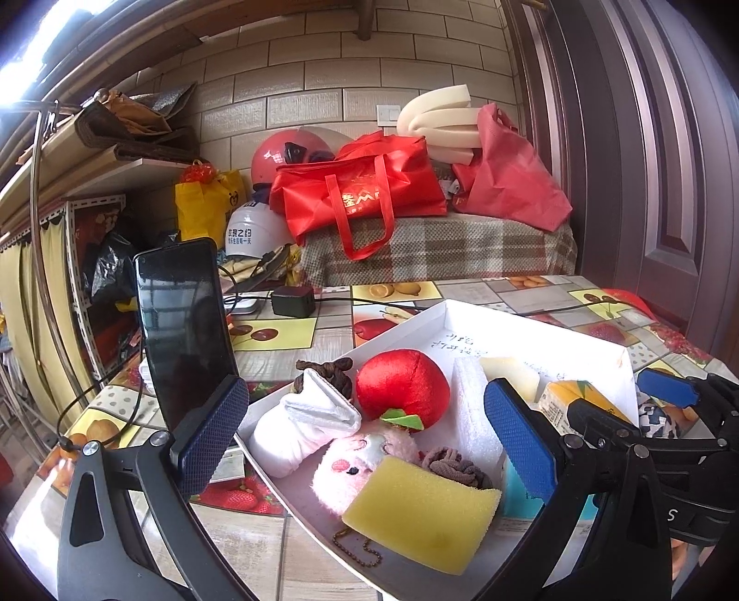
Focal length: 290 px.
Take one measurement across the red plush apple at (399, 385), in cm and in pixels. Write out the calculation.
True size ~ 6.8 cm
Opposite edges: (355, 378), (450, 394)
Apparent size = sqrt((450 - 355)**2 + (394 - 378)**2) = 96 px
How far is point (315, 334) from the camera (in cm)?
37.9
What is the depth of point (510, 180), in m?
0.572
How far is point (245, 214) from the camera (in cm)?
69.7
